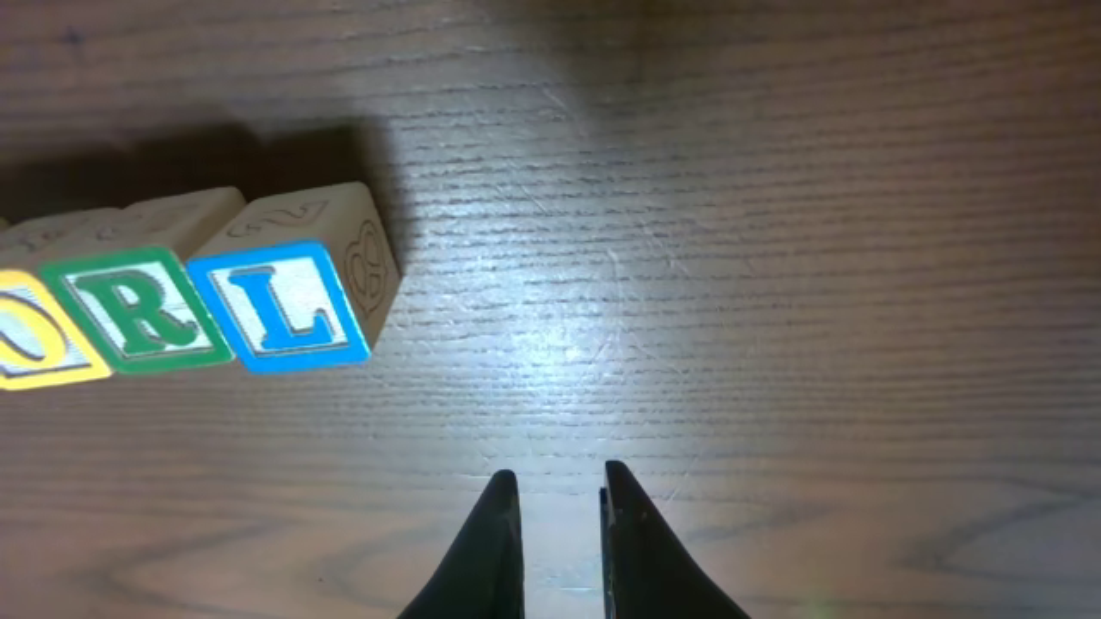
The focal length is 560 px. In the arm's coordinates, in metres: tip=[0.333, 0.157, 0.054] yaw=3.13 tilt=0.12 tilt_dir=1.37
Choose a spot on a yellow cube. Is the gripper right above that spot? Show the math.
Yellow cube: at (26, 344)
Where the gripper would land: (551, 310)
Gap right in the image ≈ -0.115 m
Gap up in the image ≈ 0.008 m (as if seen from straight overhead; perspective puts the point's pixel below the landing spot)
Image right, in the arm's axes = (cos(yaw), sin(yaw)) = (cos(3.13), sin(3.13)) = (-1.000, 0.012)
Image up, in the arm's axes = (-sin(yaw), cos(yaw)) = (-0.012, -1.000)
Move = gap right · image right + gap up · image up = -0.115 · (-1.000, 0.012) + 0.008 · (-0.012, -1.000) = (0.115, -0.009) m
Target = tip + move = (0.333, 0.157) + (0.115, -0.009) = (0.448, 0.148) m
Distance to move = √(0.115² + (-0.009)²) = 0.115 m
Lined up (within 0.02 m)? 0.115 ≥ 0.02, so no
